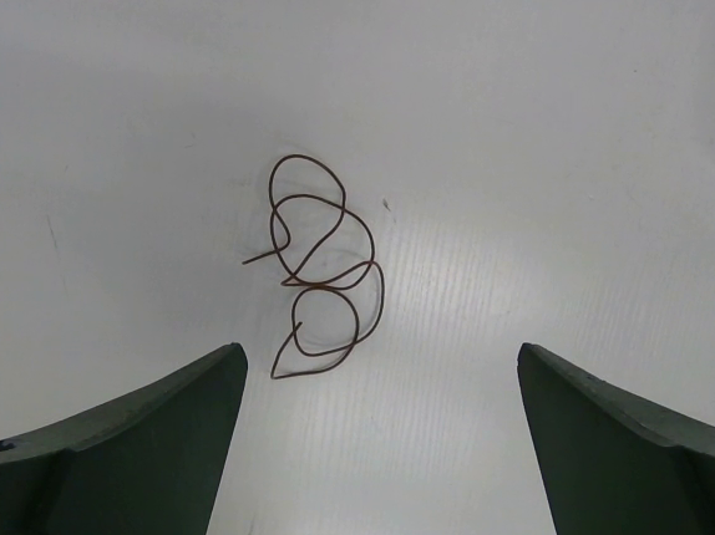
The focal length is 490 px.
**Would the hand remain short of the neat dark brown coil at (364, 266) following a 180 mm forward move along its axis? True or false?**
False

